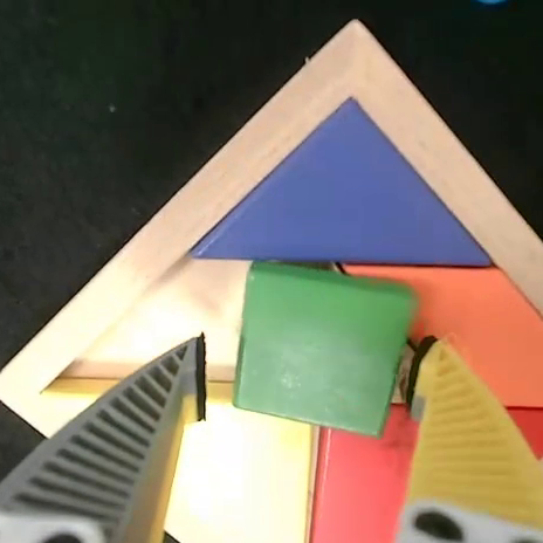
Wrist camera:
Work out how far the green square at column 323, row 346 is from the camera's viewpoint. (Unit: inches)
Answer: 5.3 inches or so.
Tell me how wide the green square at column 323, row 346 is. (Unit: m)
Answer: About 0.041 meters.
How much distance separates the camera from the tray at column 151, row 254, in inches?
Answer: Close to 5.5 inches.
